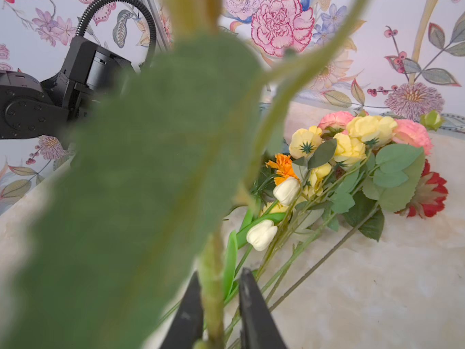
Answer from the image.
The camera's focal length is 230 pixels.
Sideways adjustment for the red bloom at (425, 205)?

right by 29.5 cm

How far forward is the red bloom at (425, 205), measured from the fingertips along where the gripper points?

about 20.7 cm

